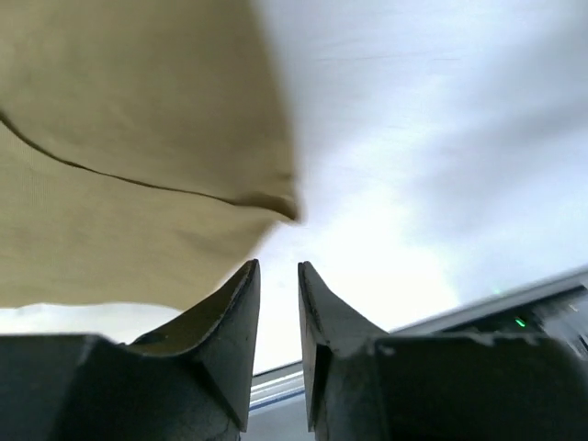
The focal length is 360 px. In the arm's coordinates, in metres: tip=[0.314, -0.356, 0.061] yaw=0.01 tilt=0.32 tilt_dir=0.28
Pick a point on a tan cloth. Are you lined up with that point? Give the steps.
Tan cloth: pixel (131, 96)
Where the gripper would land: (256, 198)
Gap right in the picture ≈ -0.040 m
Gap up in the picture ≈ 0.060 m
Picture right, in the arm's axes = (cos(yaw), sin(yaw)) = (cos(0.01), sin(0.01)) = (1.000, 0.010)
Picture up, in the arm's axes = (-sin(yaw), cos(yaw)) = (-0.010, 1.000)
Move = gap right × picture right + gap up × picture up = -0.040 × (1.000, 0.010) + 0.060 × (-0.010, 1.000) = (-0.041, 0.060) m
New position = tip + move = (0.314, -0.356) + (-0.041, 0.060) = (0.273, -0.296) m
Length of the move = √((-0.041)² + 0.060²) = 0.073 m
Lined up (within 0.02 m)? 0.073 ≥ 0.02, so no
